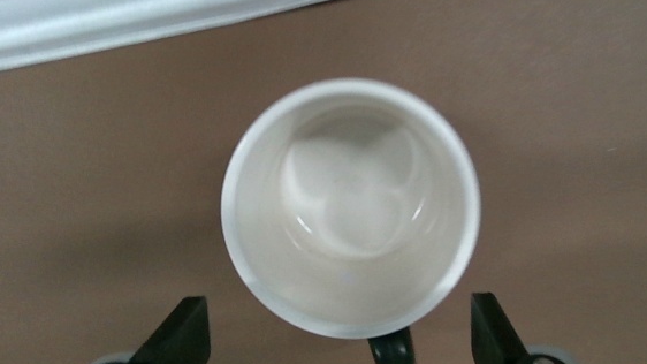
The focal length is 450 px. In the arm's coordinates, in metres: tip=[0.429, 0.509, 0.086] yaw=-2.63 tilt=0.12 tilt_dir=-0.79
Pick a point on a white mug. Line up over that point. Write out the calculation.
White mug: at (351, 212)
Where the gripper would land: (354, 249)
Error right in the picture ≈ -0.001 m
Error up in the picture ≈ 0.020 m
Picture right, in the arm's axes = (cos(yaw), sin(yaw)) = (cos(-2.63), sin(-2.63)) = (-0.872, -0.490)
Picture up, in the arm's axes = (-sin(yaw), cos(yaw)) = (0.490, -0.872)
Move = error right × picture right + error up × picture up = -0.001 × (-0.872, -0.490) + 0.020 × (0.490, -0.872) = (0.011, -0.017) m
New position = tip + move = (0.429, 0.509) + (0.011, -0.017) = (0.440, 0.492) m
Distance to move = √(0.011² + (-0.017)²) = 0.02025 m
Already lined up (within 0.02 m)? 0.02025 ≥ 0.02, so no
